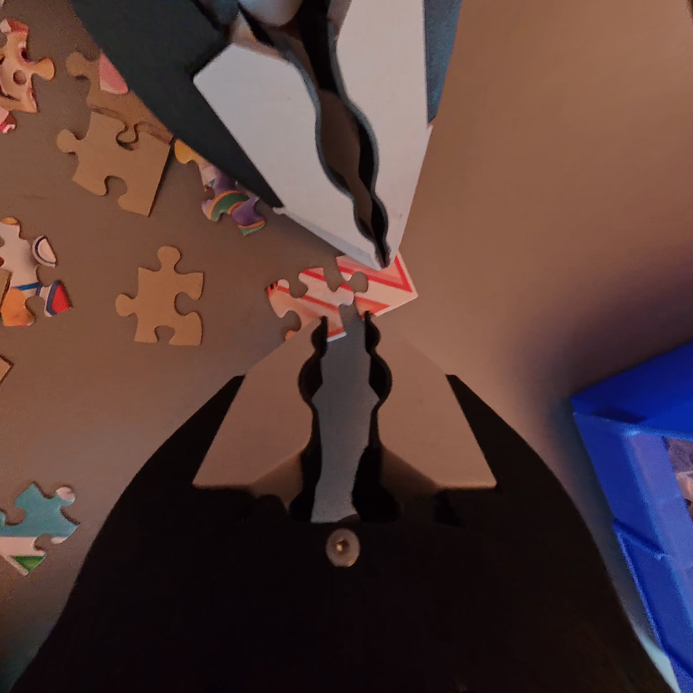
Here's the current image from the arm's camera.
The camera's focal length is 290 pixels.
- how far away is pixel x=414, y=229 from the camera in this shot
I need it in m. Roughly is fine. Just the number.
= 0.16
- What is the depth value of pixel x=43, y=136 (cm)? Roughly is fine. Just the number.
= 14
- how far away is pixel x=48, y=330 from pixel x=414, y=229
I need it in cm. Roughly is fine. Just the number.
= 20
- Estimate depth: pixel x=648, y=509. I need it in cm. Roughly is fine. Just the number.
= 12
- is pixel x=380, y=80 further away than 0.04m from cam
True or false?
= true
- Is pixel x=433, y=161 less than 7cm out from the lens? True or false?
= false
